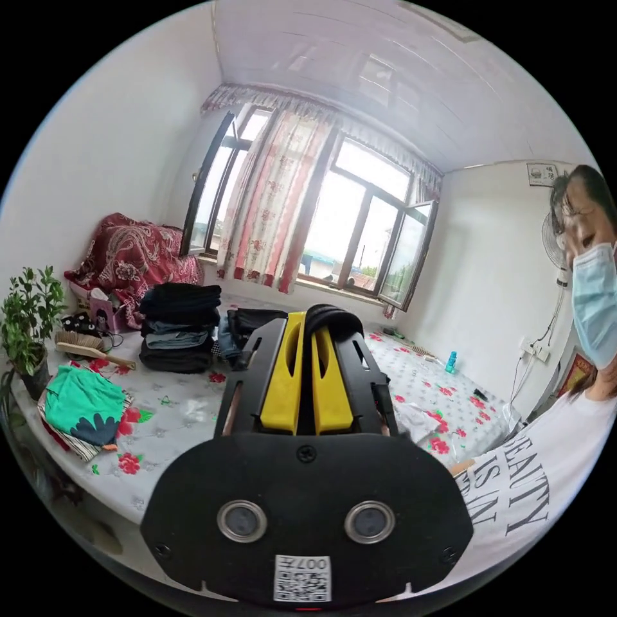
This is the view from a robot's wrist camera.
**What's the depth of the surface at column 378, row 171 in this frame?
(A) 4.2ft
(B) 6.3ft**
B

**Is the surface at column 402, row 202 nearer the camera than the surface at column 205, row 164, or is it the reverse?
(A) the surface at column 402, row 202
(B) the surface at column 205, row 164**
B

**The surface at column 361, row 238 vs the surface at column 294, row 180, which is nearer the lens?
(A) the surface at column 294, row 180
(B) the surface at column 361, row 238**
A

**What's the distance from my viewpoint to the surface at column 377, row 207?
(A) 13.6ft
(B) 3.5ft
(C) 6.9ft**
C

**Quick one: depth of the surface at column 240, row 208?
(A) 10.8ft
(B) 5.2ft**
B

